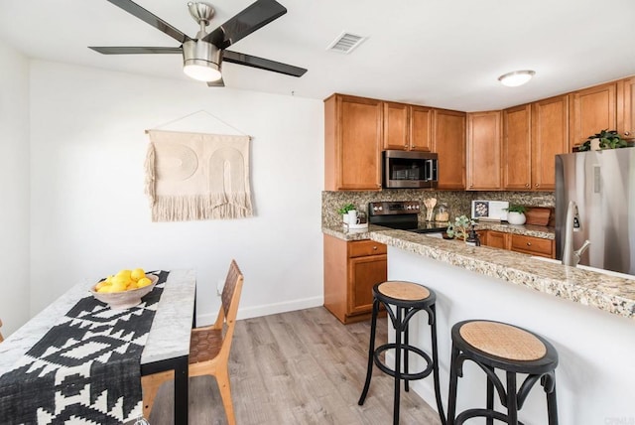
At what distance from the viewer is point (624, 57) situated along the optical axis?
7.28ft

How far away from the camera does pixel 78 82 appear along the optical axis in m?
2.42

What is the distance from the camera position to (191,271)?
216 centimetres

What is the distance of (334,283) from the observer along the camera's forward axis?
3146 mm

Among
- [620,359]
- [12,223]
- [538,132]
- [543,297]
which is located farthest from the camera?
[538,132]

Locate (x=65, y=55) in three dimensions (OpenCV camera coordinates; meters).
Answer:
(-1.99, -1.24, 2.22)

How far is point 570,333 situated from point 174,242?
9.62ft

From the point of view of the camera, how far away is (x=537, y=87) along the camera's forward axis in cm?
288

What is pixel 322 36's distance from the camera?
6.32ft

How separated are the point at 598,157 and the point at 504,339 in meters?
2.35

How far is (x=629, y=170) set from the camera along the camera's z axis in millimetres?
2238

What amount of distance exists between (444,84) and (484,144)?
53.8 inches

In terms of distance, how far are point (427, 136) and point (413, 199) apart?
2.78 feet

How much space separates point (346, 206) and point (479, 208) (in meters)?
2.09

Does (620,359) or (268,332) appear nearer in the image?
(620,359)

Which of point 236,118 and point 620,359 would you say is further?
point 236,118

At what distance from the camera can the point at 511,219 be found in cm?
362

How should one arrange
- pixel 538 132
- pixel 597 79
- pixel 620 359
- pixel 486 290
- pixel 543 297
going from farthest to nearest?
pixel 538 132
pixel 597 79
pixel 486 290
pixel 543 297
pixel 620 359

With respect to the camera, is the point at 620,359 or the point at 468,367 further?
the point at 468,367

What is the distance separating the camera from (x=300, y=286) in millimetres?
3312

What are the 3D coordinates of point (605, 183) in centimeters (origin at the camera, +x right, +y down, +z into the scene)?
(243, -25, 236)

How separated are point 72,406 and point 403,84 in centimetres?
321

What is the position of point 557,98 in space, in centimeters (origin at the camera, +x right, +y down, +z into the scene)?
(264, -125, 309)
